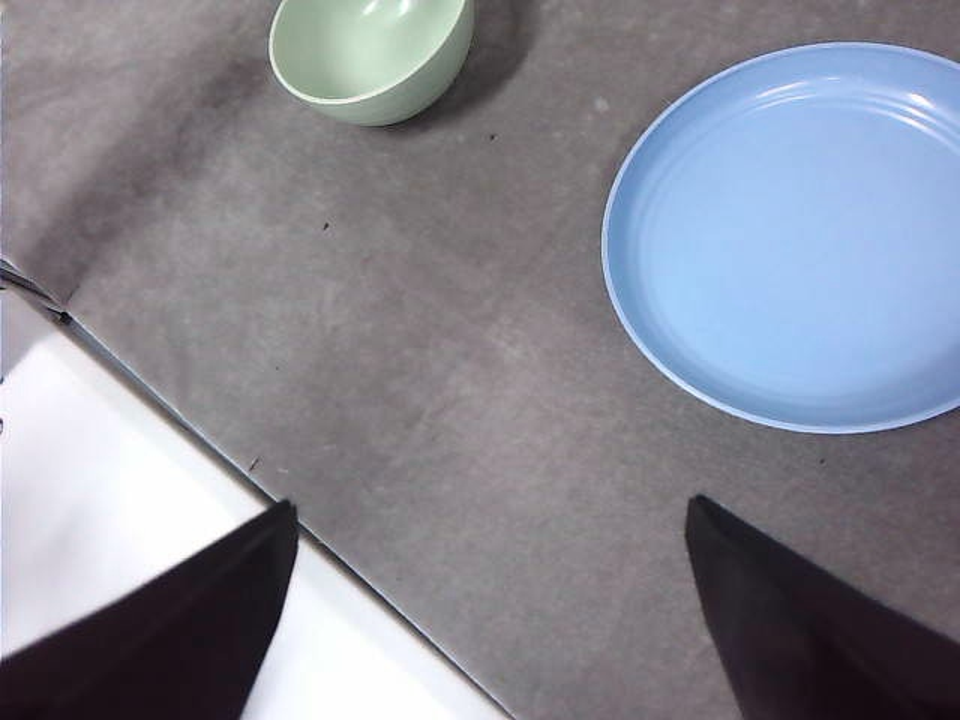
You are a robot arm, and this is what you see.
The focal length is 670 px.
Query: You're looking through the wrist camera. How would you move to aim straight at the green bowl near column 368, row 60 (cm)? Tell me briefly.
Result: 8.8cm left and 9.4cm up, roughly.
Query: Determine the vertical component, in the gripper camera image, of the blue plate near column 782, row 221's offset from the gripper's pointing line. Use cm. Tell me briefly.
Result: 1.2cm up in the wrist view.
Query: Which way, and how far, should the hand shift sideways to be centered on the blue plate near column 782, row 221 (cm)? Answer in a sentence.
Result: My estimate is 14.7cm right.
